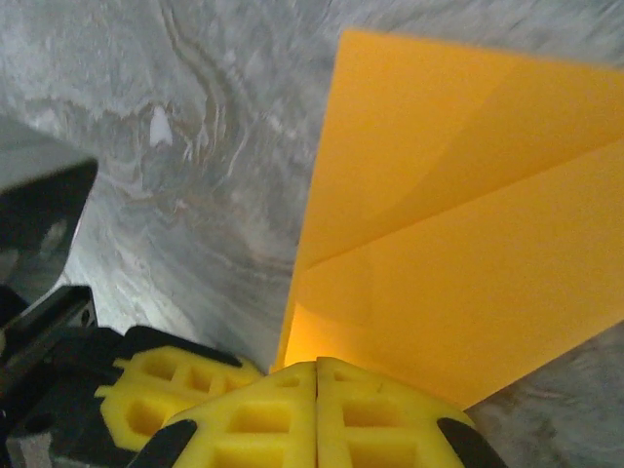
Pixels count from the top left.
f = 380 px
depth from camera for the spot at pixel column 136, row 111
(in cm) 18.4
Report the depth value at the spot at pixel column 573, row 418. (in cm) 7.2
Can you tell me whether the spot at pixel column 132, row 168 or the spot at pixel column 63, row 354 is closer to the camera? spot at pixel column 63, row 354
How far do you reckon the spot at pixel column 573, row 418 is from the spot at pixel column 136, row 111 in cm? 20.0
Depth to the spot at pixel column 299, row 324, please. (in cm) 11.8
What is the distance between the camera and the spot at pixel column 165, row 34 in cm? 16.0
